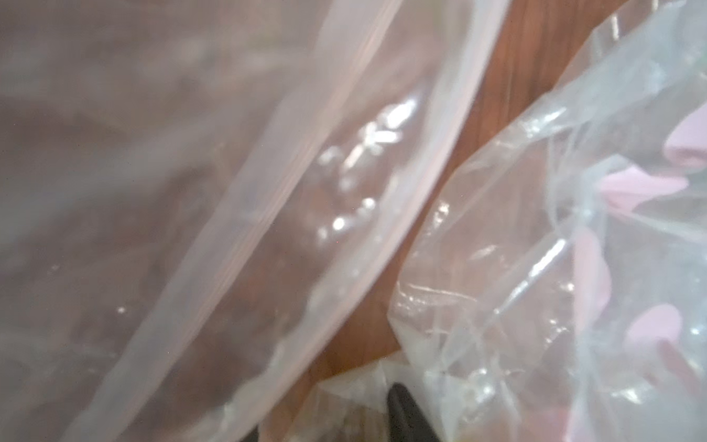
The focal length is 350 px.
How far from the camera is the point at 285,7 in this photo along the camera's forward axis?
82 mm

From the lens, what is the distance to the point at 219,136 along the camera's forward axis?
83 mm

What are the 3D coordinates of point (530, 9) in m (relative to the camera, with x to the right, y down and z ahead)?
(0.055, -0.063, 0.112)

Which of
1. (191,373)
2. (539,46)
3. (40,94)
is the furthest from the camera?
(539,46)

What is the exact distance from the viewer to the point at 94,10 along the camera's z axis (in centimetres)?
6.7

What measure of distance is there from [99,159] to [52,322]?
0.037 metres

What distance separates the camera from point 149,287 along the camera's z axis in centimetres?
8.5

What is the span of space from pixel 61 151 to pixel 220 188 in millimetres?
34

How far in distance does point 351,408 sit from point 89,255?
0.085 metres

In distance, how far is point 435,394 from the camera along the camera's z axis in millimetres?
126

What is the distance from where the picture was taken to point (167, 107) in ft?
0.254

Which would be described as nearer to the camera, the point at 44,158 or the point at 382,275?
the point at 44,158

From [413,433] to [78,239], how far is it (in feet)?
0.273

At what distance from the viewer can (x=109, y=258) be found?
0.080 m

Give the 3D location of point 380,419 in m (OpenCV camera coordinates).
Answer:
(0.008, 0.059, 0.117)

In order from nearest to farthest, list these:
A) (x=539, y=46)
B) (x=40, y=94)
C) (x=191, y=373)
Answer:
1. (x=40, y=94)
2. (x=191, y=373)
3. (x=539, y=46)

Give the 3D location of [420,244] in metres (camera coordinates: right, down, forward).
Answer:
(0.021, 0.007, 0.115)

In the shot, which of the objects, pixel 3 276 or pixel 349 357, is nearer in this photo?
pixel 3 276

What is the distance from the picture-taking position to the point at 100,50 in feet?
0.227

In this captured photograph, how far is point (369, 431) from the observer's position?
0.381 feet

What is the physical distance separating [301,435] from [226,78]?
0.325 ft

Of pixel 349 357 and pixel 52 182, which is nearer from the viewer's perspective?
pixel 52 182

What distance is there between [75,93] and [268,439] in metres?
0.100
